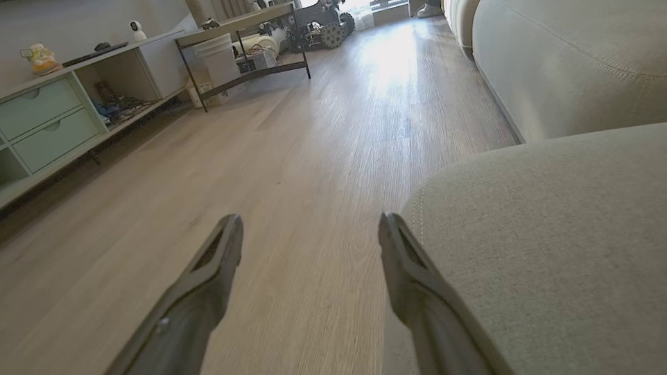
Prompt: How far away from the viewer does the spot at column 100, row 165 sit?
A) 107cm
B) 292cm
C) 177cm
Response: C)

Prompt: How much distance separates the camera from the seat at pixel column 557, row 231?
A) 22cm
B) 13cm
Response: A)

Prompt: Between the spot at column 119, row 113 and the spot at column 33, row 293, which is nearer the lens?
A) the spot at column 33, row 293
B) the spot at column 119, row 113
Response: A)

